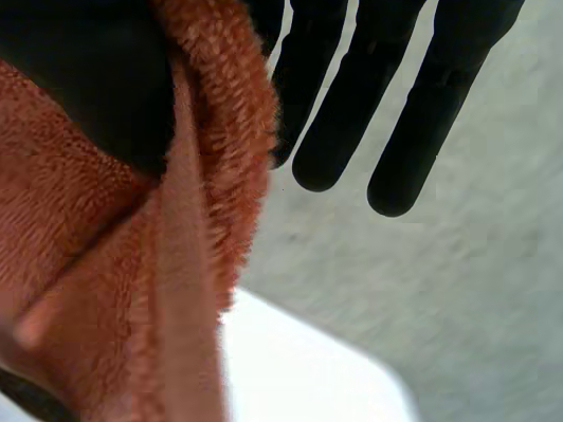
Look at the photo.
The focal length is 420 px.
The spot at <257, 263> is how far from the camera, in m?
I'd say 0.630m.
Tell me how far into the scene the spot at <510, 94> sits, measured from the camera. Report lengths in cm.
Estimated at 55.7cm.
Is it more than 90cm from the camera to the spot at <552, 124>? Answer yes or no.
no
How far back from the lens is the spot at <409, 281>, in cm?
The spot at <409, 281> sits about 61.9cm away.
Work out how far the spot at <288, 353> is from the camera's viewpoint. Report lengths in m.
0.527m or so.
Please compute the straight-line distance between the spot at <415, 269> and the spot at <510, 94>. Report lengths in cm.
Approximately 26.8cm.
